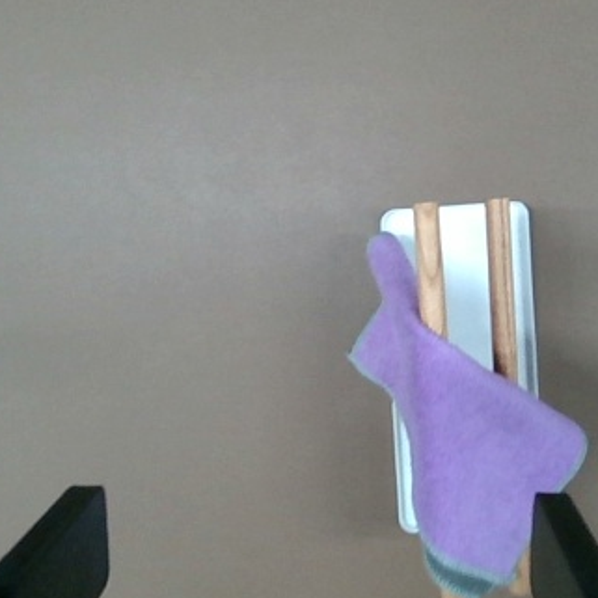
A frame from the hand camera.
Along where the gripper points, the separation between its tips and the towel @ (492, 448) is 24cm.
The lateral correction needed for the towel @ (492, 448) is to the right.
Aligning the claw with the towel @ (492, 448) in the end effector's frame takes 8cm right and 7cm down.
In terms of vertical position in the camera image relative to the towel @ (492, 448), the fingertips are further down.
